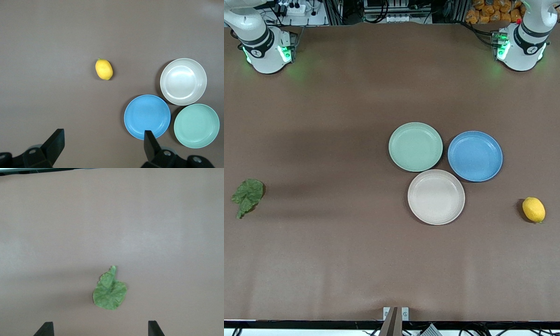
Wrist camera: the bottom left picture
In the pointing direction, the distance still to close between the jaws and the lettuce at x=110, y=294 is 0.365 metres.
The lettuce at x=110, y=294 lies to the gripper's right.
